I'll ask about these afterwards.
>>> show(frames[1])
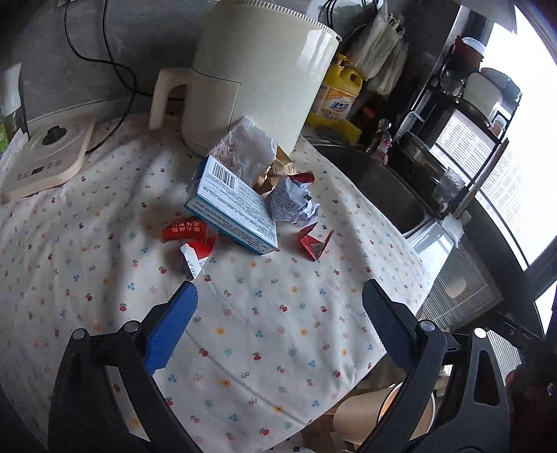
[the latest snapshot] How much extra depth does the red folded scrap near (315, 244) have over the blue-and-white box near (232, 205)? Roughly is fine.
7 cm
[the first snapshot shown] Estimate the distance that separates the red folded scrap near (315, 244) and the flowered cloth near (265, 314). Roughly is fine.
12 cm
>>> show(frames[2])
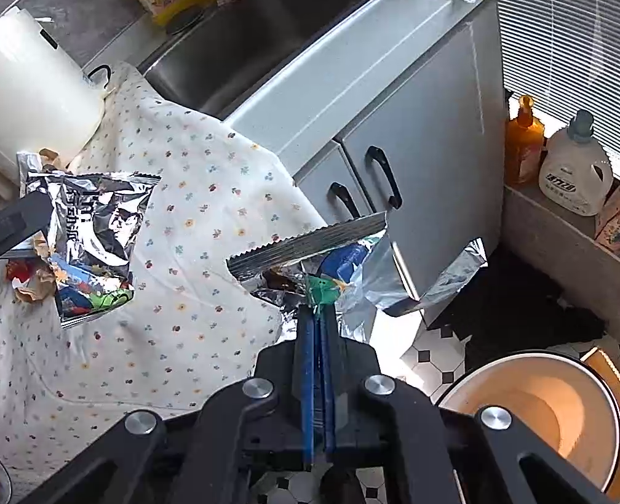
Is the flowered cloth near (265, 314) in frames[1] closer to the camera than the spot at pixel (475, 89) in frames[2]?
yes
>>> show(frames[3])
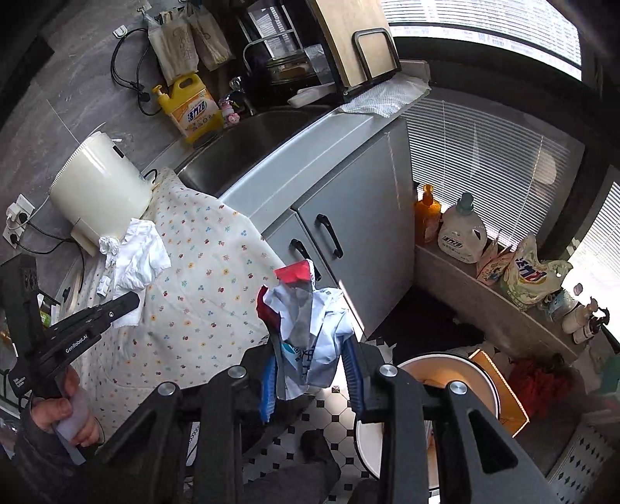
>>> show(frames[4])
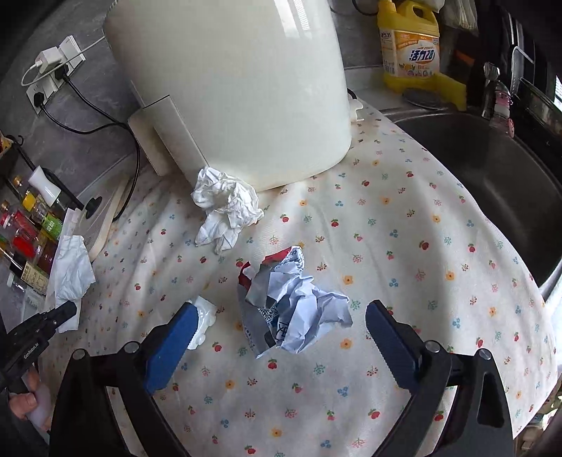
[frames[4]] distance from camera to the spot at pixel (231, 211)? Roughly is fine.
19 cm
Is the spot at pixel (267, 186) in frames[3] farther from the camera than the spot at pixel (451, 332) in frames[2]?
no
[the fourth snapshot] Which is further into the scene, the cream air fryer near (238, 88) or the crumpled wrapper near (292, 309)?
the cream air fryer
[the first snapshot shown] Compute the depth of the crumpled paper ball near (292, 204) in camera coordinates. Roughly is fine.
24 cm
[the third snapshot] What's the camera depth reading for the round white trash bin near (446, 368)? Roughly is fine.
36 cm
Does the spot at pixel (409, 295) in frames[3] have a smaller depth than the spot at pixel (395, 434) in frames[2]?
no
